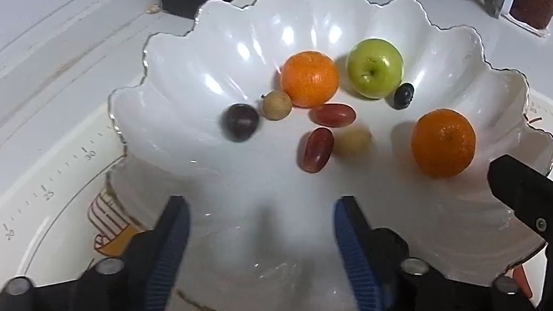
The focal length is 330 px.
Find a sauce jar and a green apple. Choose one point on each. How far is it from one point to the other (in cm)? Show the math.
Sauce jar: at (530, 8), depth ≈ 36.4 cm
Green apple: at (374, 65), depth ≈ 24.2 cm
Difference across the image ≈ 35.0 cm
Depth difference = 36.4 − 24.2 = 12.2 cm
Straight-line distance = √(difference across the image² + depth difference²) = √(35.0² + 12.2²) = 37.1 cm
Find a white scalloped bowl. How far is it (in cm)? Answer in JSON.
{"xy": [260, 257], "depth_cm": 18.0}
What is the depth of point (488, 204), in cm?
17.6
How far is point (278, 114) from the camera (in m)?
0.245
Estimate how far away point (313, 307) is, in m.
0.139
